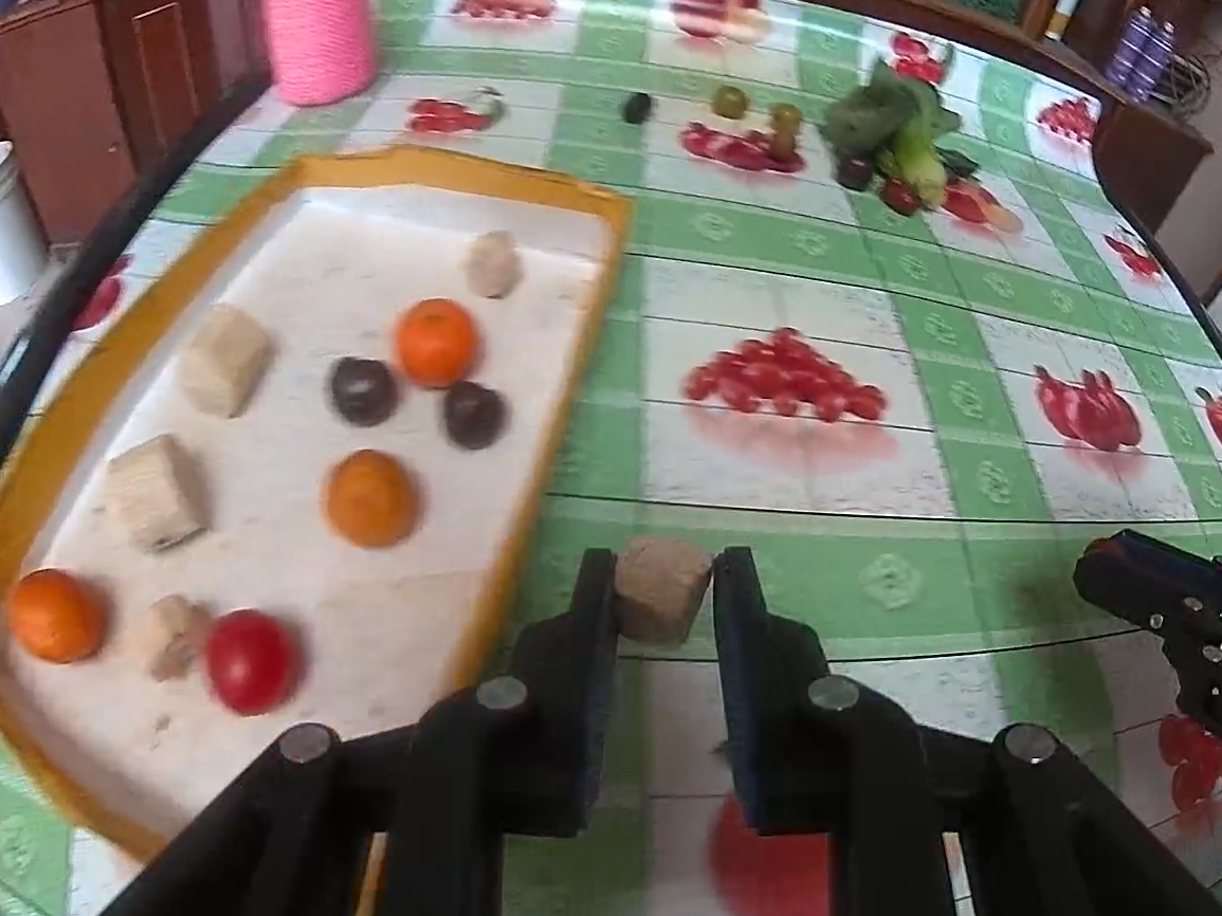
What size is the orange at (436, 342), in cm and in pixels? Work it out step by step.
Actual span: about 3.4 cm
Edges: (436, 298), (436, 387)
Span in pixels = 387 - 298 = 89 px
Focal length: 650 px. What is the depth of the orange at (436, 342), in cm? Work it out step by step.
Depth = focal length * actual span / span in pixels = 650 * 3.4 / 89 = 24.8 cm
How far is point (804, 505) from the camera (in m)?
0.25
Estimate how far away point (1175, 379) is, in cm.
36.3
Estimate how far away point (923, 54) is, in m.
0.52
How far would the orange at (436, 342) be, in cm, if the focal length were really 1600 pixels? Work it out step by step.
Depth = focal length * actual span / span in pixels = 1600 * 3.4 / 89 = 61.1 cm
